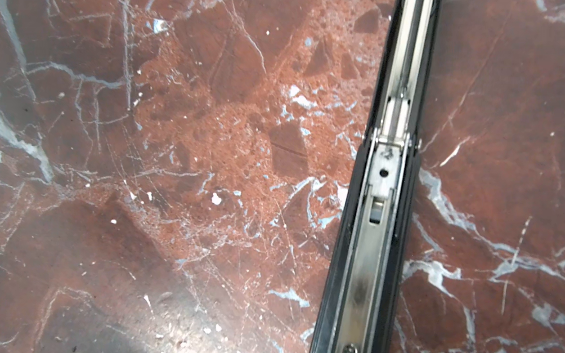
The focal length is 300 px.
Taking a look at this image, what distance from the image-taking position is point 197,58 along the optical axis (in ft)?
0.694

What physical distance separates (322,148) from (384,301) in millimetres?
84

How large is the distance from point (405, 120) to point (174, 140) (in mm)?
136

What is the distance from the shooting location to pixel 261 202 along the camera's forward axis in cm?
16.9

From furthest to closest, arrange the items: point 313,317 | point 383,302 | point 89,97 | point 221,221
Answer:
point 89,97, point 221,221, point 313,317, point 383,302

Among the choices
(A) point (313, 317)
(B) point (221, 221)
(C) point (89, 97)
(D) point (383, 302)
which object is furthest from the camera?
(C) point (89, 97)

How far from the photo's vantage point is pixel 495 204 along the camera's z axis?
5.23 inches

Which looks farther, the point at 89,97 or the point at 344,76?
the point at 89,97

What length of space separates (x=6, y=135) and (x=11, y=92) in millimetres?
30

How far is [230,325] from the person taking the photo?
0.155 meters

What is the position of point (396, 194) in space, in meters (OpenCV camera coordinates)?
(0.048, 0.007, 0.123)

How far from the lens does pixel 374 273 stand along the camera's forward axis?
115 millimetres

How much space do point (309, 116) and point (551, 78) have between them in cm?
12.6

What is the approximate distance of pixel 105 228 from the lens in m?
0.195

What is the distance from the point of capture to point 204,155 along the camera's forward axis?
0.619 feet

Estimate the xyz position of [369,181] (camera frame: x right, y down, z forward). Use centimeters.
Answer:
(3.8, 0.2, 12.8)

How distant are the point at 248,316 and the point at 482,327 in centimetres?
11.2

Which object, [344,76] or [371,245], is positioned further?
[344,76]

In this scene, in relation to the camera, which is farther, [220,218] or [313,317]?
[220,218]

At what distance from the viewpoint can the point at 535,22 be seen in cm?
15.3

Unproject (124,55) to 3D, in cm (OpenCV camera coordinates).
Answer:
(-10.2, -7.3, 23.0)

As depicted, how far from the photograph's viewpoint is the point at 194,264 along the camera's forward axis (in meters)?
0.171

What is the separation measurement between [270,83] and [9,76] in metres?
0.197
